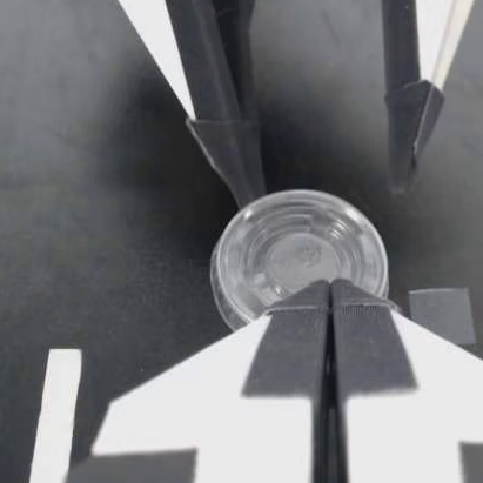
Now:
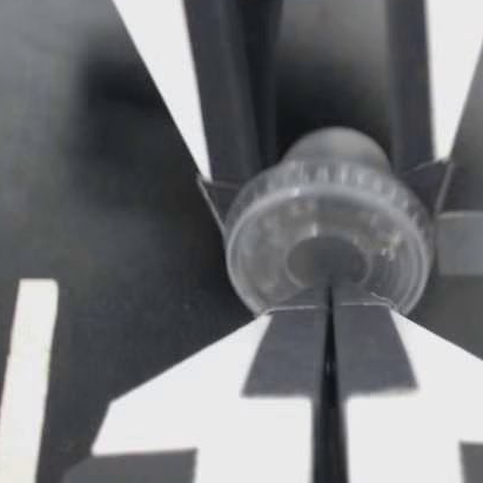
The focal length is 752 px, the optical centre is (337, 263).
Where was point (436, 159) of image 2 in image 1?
moved
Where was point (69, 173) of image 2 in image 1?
[92, 254]
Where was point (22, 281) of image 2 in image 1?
[51, 349]
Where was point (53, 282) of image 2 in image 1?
[78, 350]
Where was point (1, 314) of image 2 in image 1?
[33, 378]
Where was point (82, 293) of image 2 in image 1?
[103, 359]
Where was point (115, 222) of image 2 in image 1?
[132, 297]
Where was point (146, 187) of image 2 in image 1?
[158, 266]
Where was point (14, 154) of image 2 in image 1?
[44, 237]
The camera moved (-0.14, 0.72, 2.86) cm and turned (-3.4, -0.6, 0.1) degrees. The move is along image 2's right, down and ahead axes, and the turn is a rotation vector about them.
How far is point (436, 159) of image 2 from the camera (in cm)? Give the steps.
In image 1: it moved, so can't triangulate
Depth ≈ 14.8 cm
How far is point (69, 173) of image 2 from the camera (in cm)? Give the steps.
In image 1: (92, 254)
Lens distortion: small
With the camera's turn undone = (92, 254) rotated by (3.4, 0.6, -0.1) degrees = (100, 210)
Disparity in y = 210 - 173 = 37 px
Pixels from centre = 210 - 263 = -53 px
Depth = (focal length · move down - pixels from centre · move ahead) / disparity = (752 · 0.72 - (-53) · 2.86) / 37 = (541.44 - (-151.58)) / 37 = 693.02 / 37 = 18.7 cm
